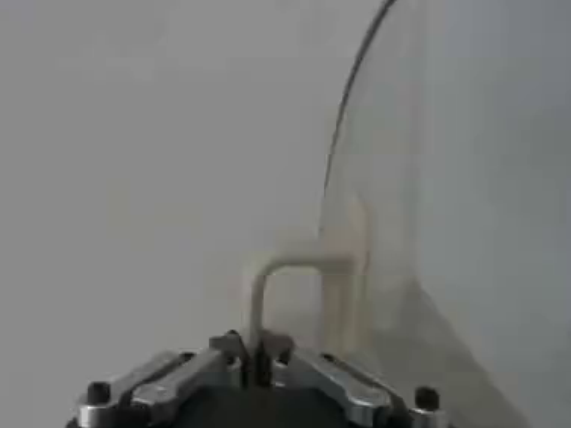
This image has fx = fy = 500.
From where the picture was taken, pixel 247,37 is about 20 in away.
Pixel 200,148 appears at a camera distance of 21 in.
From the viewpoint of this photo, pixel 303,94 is 21 in away.
